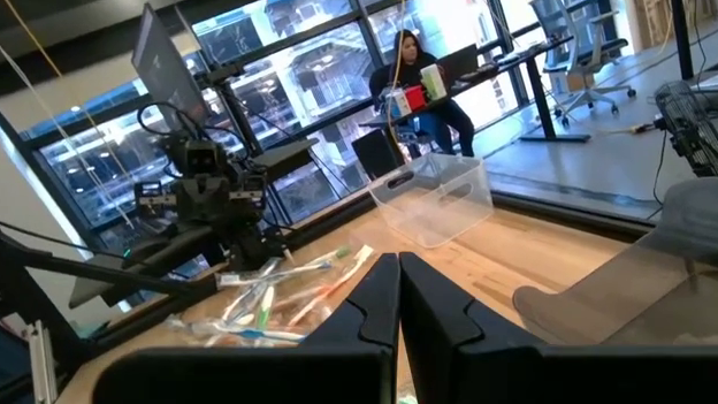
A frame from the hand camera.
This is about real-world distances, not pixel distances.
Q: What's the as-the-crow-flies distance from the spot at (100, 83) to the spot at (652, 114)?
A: 448.5 cm
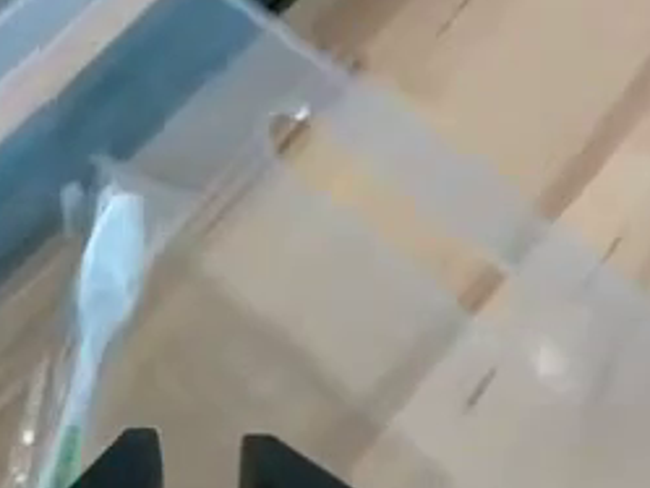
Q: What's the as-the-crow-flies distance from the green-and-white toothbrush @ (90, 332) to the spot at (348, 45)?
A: 11.3 cm
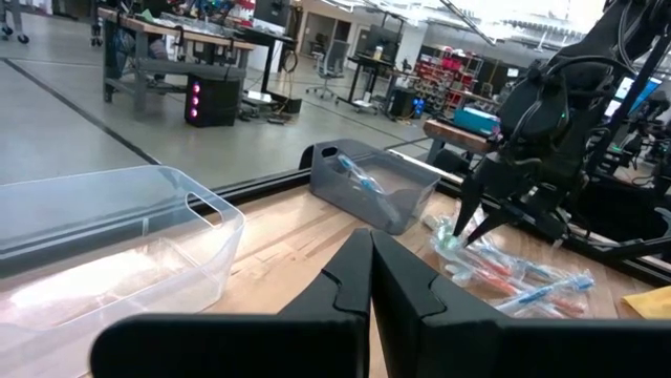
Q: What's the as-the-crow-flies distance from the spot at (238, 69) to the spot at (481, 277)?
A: 370.0 cm
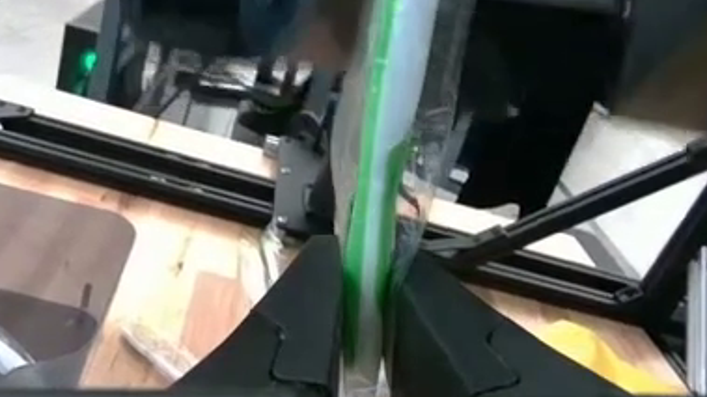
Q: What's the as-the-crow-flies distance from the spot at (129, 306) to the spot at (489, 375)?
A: 42.3 cm
